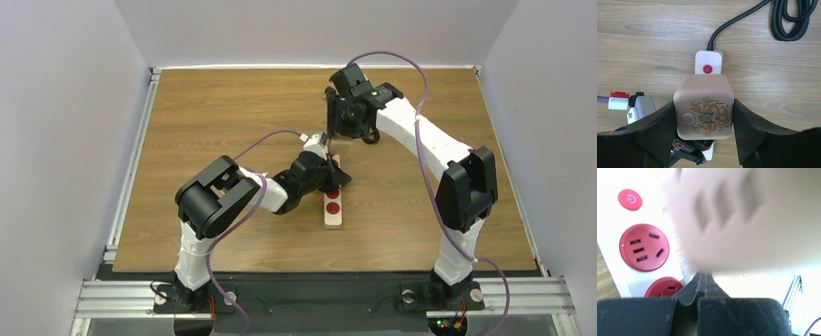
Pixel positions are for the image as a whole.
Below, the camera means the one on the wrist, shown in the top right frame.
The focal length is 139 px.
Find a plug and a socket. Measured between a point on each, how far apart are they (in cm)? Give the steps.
Plug: at (703, 119), depth ≈ 11.8 cm
Socket: at (708, 60), depth ≈ 22.7 cm
Offset in the image plane ≈ 7.0 cm
Depth offset = 22.7 − 11.8 = 10.9 cm
Total distance = √(offset in the image plane² + depth offset²) = √(7.0² + 10.9²) = 13.0 cm
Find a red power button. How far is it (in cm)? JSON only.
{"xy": [707, 69], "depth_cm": 23.2}
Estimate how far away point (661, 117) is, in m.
0.098
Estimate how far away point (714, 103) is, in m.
0.117
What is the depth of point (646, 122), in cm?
8.7
